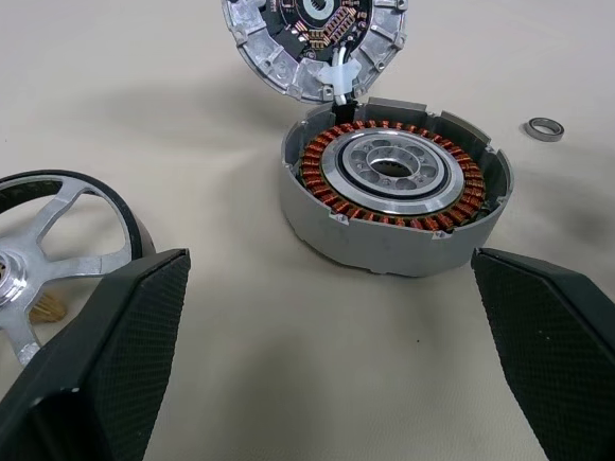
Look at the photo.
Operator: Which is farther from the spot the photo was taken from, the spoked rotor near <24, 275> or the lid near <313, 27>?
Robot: lid
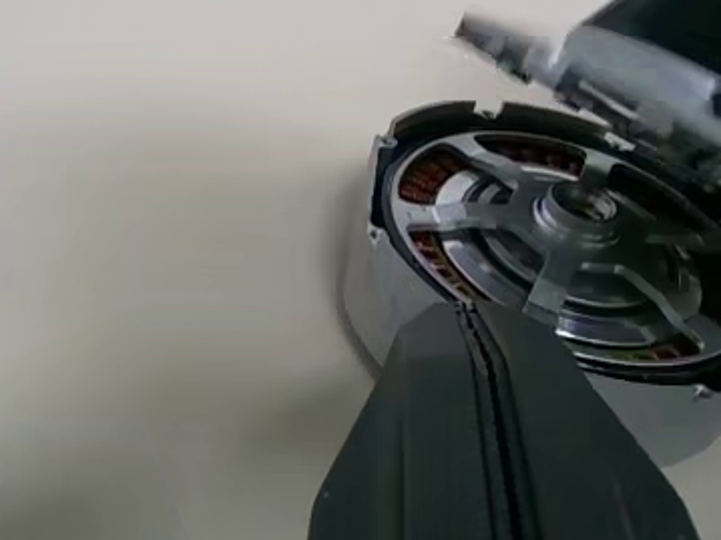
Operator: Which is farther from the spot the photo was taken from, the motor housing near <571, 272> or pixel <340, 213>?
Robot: pixel <340, 213>
